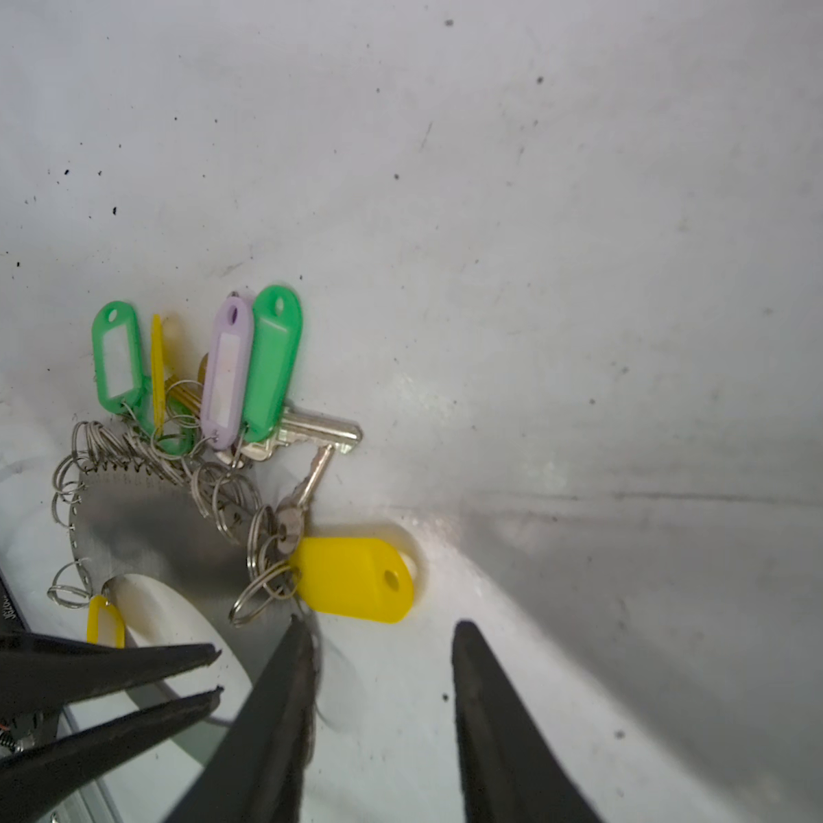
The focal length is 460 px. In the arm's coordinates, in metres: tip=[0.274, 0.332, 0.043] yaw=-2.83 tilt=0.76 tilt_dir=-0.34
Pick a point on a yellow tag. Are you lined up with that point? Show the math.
Yellow tag: at (353, 577)
Spot straight below the gripper: (444, 593)
Error right in the picture ≈ -0.027 m
Error up in the picture ≈ -0.001 m
Picture right, in the arm's axes = (cos(yaw), sin(yaw)) = (cos(-2.83), sin(-2.83)) = (-0.952, -0.307)
Picture up, in the arm's axes = (-sin(yaw), cos(yaw)) = (0.307, -0.952)
Move = error right · picture right + error up · picture up = -0.027 · (-0.952, -0.307) + (-0.001) · (0.307, -0.952) = (0.025, 0.009) m
New position = tip + move = (0.274, 0.332) + (0.025, 0.009) = (0.299, 0.341) m
Distance to move = √(0.025² + 0.009²) = 0.027 m
Lined up (within 0.02 m)? 0.027 ≥ 0.02, so no
